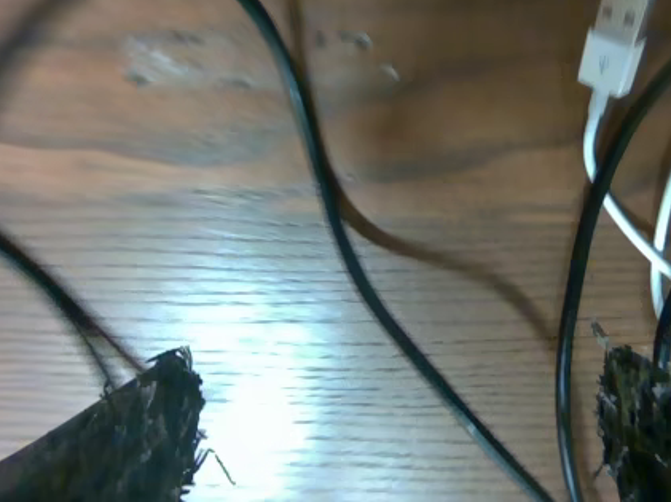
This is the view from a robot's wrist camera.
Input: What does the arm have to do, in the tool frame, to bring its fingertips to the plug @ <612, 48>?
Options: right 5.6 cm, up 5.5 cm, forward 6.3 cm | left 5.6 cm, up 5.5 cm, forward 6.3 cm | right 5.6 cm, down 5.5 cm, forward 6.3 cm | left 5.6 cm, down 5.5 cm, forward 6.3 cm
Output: right 5.6 cm, up 5.5 cm, forward 6.3 cm
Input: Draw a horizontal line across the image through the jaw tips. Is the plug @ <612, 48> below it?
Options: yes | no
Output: no
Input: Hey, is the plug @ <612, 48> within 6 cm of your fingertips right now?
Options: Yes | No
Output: No
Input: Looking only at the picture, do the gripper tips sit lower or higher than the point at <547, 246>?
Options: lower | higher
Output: lower
